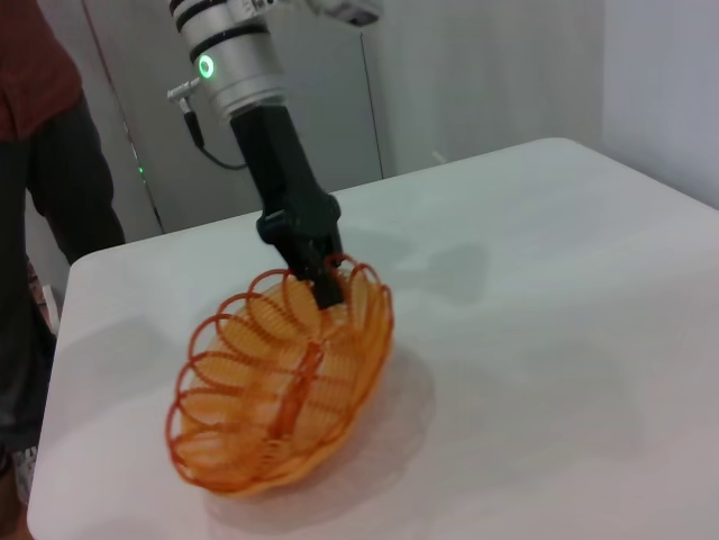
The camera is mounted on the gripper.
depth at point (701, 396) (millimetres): 447
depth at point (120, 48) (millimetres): 1919
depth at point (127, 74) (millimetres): 1955
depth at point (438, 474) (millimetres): 416
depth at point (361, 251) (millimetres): 680
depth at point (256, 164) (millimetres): 433
